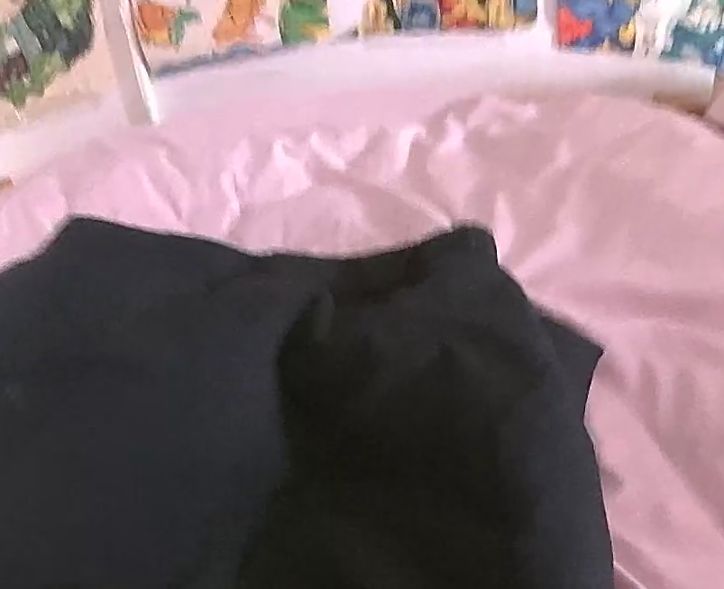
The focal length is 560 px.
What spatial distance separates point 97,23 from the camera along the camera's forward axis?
0.671 metres

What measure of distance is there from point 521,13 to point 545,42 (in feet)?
0.165

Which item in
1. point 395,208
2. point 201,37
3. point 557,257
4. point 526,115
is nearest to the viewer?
point 557,257

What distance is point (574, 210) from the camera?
15.23 inches

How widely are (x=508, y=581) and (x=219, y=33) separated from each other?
29.17 inches

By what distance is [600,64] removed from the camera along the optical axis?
2.108 feet

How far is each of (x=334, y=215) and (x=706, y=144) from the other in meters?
0.314

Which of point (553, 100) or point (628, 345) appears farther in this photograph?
point (553, 100)

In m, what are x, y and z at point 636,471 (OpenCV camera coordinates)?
(0.112, 0.068, 0.196)

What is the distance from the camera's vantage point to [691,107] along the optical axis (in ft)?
1.905

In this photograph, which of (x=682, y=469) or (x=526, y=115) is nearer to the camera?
(x=682, y=469)

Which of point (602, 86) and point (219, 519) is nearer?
point (219, 519)

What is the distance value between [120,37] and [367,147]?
1.414 ft

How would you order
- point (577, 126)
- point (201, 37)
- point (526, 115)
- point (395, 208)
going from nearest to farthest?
point (395, 208), point (577, 126), point (526, 115), point (201, 37)

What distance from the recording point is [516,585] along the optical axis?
0.344ft

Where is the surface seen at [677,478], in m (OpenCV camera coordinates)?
(0.128, 0.069, 0.188)

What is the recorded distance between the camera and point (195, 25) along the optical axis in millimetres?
667

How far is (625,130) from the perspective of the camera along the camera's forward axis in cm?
45.6

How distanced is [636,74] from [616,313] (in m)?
0.517

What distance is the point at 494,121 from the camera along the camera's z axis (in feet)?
1.898

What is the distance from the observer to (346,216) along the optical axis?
432 mm

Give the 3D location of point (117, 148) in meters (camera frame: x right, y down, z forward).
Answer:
(-0.284, -0.186, 0.595)

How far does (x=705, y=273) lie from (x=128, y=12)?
29.73 inches
